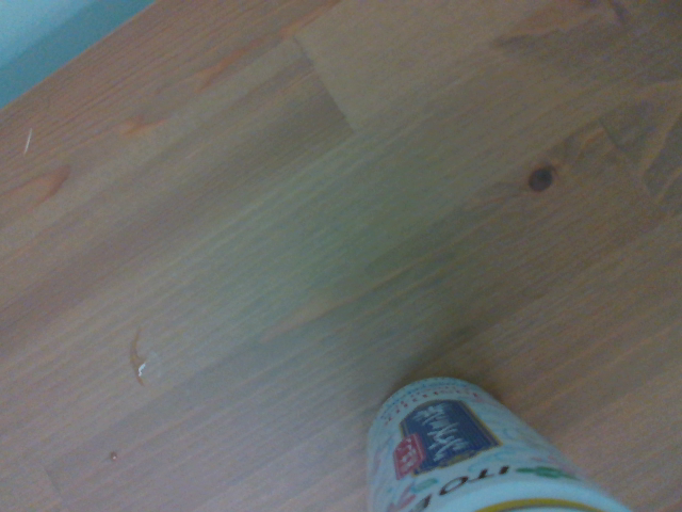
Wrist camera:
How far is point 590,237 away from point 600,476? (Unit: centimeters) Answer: 8.9
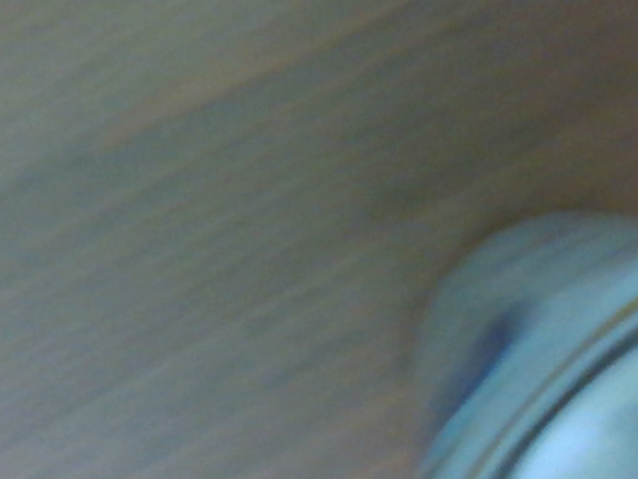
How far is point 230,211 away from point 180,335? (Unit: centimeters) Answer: 2.4
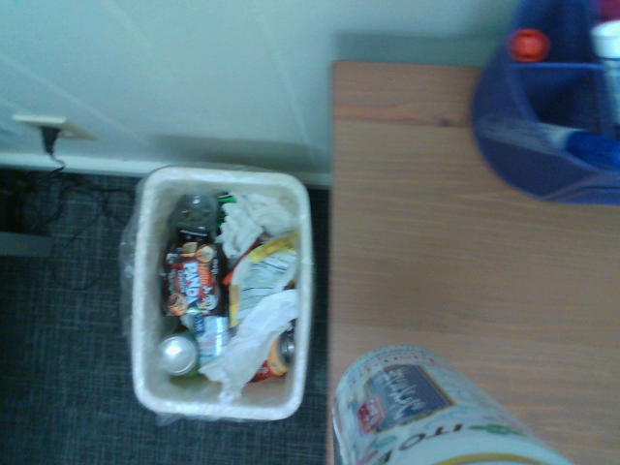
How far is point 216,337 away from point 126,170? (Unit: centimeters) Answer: 39.1
